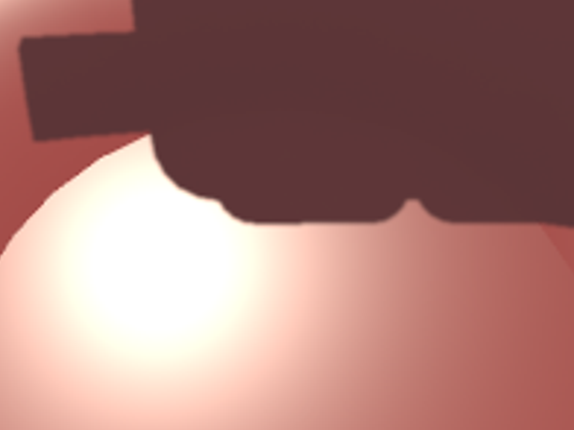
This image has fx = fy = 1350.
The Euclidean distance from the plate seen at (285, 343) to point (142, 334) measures 0.02 m.
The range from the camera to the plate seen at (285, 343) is 0.22 m.
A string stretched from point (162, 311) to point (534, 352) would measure 0.06 m.
